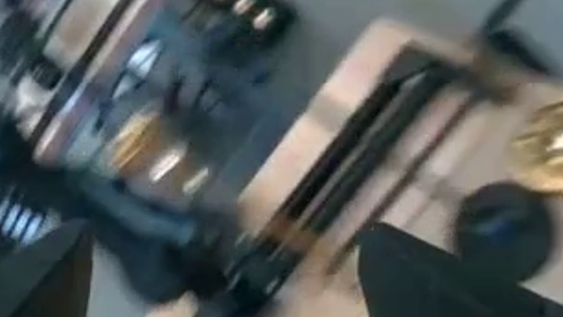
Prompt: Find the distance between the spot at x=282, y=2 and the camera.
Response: Around 2706 mm.

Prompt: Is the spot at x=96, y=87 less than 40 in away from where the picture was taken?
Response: no

